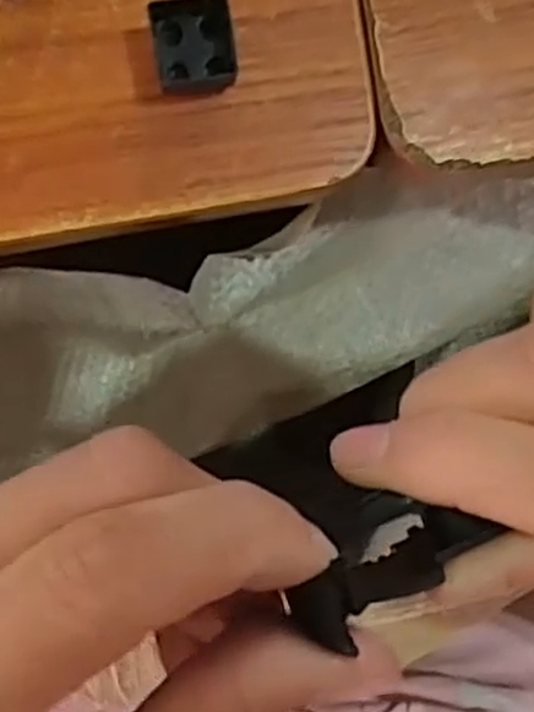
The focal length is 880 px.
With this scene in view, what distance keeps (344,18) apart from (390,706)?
227 mm

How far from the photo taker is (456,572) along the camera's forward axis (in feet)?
0.479

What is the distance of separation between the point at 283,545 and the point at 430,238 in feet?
0.765

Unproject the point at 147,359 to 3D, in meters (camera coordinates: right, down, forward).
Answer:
(-0.049, 0.002, 0.364)

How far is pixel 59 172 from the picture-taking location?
9.31 inches

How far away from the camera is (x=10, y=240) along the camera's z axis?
0.238 metres

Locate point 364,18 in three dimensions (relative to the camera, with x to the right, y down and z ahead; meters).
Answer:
(0.026, -0.089, 0.239)

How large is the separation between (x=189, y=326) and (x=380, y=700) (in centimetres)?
15.3

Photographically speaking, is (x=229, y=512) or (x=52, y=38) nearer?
(x=229, y=512)

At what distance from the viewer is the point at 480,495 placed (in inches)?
5.19

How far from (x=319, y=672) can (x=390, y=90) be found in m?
0.163

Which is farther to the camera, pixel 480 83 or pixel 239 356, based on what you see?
pixel 239 356

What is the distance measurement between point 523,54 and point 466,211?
0.092 metres

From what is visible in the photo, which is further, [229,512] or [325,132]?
[325,132]

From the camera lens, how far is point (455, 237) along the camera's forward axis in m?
0.336

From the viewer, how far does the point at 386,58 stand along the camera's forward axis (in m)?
0.239

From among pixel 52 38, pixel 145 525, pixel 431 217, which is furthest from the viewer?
pixel 431 217

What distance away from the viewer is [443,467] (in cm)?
13.4

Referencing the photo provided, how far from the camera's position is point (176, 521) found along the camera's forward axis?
118mm

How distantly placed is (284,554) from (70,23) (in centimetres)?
16.6

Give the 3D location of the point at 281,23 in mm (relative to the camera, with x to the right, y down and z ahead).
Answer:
(4, -87, 238)

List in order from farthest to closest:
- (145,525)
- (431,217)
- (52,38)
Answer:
(431,217), (52,38), (145,525)

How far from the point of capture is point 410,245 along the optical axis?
0.340m
